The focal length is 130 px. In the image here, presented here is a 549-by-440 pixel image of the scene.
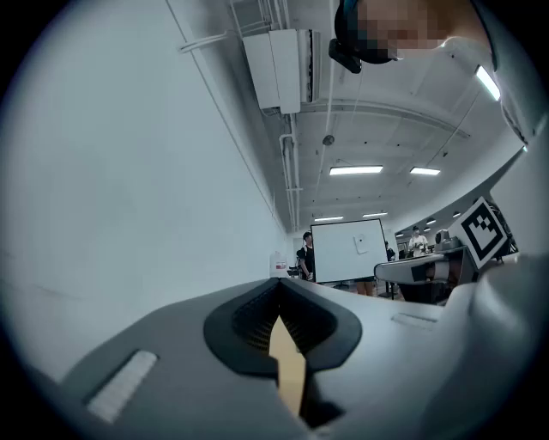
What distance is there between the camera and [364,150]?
8.462 ft

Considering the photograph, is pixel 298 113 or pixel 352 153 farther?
pixel 352 153

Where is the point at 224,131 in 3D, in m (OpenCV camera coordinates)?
(-0.390, -0.673, 0.850)

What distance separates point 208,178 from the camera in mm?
696

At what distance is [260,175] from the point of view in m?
1.958

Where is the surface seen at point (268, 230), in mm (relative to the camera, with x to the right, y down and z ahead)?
(-102, 212, 2170)

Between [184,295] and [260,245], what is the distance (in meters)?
1.220

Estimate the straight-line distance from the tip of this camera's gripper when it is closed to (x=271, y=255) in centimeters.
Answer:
208.4

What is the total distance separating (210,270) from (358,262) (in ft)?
6.110

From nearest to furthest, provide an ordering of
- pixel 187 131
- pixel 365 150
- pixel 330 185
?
pixel 187 131 < pixel 365 150 < pixel 330 185

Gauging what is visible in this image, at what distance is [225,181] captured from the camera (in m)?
0.888

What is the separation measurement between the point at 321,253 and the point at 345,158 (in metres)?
2.555

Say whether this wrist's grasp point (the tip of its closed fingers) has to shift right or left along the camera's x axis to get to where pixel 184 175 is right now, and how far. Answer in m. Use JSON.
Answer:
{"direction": "left", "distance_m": 0.423}

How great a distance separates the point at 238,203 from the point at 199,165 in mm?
510

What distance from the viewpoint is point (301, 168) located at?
128.20 inches

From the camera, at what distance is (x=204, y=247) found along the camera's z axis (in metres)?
0.626

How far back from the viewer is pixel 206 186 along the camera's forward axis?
67.6 centimetres

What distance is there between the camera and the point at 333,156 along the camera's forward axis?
9.350ft

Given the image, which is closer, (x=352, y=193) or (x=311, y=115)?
(x=311, y=115)

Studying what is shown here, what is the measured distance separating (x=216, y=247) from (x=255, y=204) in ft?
2.923

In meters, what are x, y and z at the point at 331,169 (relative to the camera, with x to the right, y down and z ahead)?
(1.079, -0.925, 2.265)

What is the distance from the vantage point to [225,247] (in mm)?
825

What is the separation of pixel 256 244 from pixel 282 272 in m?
0.791

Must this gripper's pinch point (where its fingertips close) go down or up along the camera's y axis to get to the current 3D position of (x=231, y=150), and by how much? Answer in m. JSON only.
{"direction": "up", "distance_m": 0.616}

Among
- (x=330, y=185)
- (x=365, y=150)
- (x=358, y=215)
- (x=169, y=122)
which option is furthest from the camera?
(x=358, y=215)

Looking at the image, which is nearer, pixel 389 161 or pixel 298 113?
pixel 298 113

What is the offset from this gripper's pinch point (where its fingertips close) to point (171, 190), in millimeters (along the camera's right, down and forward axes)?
(-428, -167, 331)
